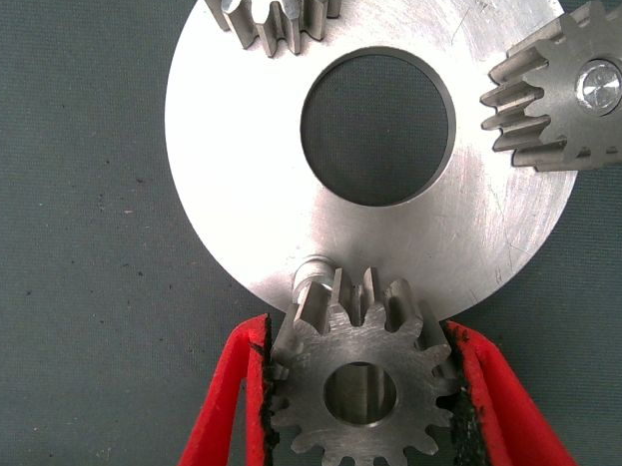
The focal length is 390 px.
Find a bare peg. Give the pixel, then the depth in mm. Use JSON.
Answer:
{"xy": [312, 269], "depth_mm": 129}

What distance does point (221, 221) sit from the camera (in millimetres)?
133

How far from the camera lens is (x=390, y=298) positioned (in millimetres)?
89

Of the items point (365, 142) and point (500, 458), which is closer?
point (500, 458)

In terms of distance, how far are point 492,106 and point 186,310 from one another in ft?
0.42

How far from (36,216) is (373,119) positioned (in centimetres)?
12.4

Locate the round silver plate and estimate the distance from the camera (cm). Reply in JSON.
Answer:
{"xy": [242, 175], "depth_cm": 13.1}

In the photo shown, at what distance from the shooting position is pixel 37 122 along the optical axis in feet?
0.44

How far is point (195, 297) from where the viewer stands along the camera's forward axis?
14.2 centimetres

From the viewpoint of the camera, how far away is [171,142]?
12.9 centimetres

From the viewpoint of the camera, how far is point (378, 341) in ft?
0.25

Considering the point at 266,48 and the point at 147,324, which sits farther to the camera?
the point at 147,324

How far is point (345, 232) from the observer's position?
133 mm

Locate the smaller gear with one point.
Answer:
(358, 388)

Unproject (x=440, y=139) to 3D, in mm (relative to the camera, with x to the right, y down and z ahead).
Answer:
(45, -33, 135)

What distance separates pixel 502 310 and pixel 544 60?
0.284ft

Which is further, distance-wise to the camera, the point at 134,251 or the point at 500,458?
the point at 134,251

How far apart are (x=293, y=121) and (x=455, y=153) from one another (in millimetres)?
56

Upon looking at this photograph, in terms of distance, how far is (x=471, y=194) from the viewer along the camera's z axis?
0.13 meters

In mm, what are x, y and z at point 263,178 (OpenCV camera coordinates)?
(-16, -18, 131)
